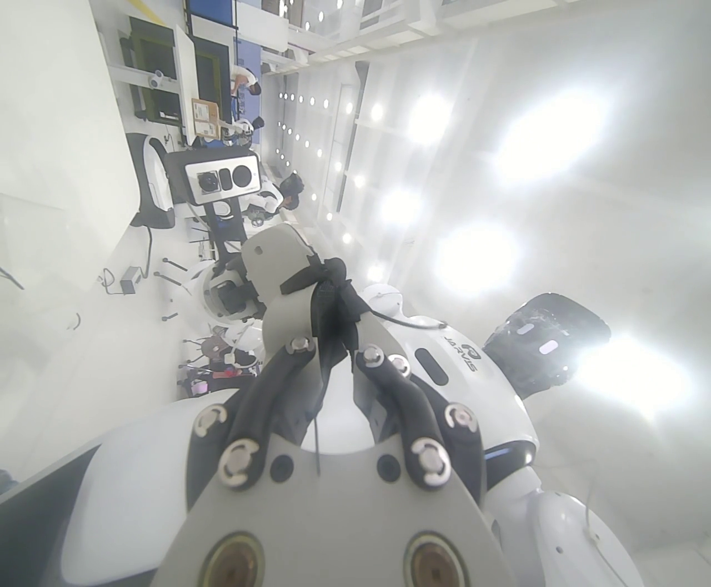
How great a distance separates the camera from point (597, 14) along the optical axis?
2.572 meters

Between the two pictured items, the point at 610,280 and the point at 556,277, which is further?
the point at 556,277

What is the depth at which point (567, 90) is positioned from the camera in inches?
110.04

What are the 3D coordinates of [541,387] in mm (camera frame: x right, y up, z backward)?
(412, -197, -512)

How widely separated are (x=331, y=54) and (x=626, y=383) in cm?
730.9

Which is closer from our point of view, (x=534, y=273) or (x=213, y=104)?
(x=213, y=104)

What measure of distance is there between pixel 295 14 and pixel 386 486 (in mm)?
7337

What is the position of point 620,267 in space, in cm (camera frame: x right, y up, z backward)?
(276.8, 23.8, -246.2)

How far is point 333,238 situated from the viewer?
6.572 m

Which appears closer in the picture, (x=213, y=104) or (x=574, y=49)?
(x=213, y=104)

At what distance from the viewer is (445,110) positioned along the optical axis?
402.2 centimetres

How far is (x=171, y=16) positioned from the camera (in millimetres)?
3294

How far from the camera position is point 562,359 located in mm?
485

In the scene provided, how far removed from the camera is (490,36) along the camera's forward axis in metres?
3.459

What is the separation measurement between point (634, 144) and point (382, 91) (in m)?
4.149

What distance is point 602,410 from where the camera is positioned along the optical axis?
100.29 inches

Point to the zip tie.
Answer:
[334, 312]

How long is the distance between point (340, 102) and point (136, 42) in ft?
15.465
